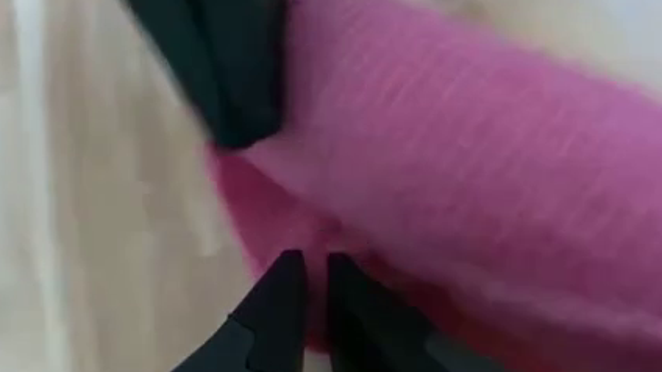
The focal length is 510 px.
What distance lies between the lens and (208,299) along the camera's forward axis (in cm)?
10.3

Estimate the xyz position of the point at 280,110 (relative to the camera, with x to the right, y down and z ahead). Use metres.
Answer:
(-0.010, -0.015, 0.098)

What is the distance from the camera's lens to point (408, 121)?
0.092 m

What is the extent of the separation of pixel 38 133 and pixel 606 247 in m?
0.129

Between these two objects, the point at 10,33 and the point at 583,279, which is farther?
the point at 10,33

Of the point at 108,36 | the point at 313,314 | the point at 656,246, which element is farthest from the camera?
the point at 108,36

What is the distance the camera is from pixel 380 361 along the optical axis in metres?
0.070

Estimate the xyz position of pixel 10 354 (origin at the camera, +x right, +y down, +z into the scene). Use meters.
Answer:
(-0.072, 0.038, 0.105)

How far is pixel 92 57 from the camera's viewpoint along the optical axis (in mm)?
132

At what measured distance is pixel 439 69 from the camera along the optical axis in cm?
9.3

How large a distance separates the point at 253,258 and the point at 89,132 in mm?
57

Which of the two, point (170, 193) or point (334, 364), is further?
point (170, 193)

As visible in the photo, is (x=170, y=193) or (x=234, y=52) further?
(x=170, y=193)

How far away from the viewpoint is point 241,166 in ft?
0.373

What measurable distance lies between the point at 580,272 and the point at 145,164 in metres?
0.091

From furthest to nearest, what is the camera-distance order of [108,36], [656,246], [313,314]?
1. [108,36]
2. [313,314]
3. [656,246]

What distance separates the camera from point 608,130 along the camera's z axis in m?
0.084

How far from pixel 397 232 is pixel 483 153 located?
2.1 centimetres

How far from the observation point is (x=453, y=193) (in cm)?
8.8

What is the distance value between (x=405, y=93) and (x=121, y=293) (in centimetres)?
7.3

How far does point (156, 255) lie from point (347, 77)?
0.184 feet

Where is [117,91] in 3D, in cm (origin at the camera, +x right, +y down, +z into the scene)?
(-5.6, -2.5, 12.7)

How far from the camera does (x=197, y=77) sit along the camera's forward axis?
84 millimetres
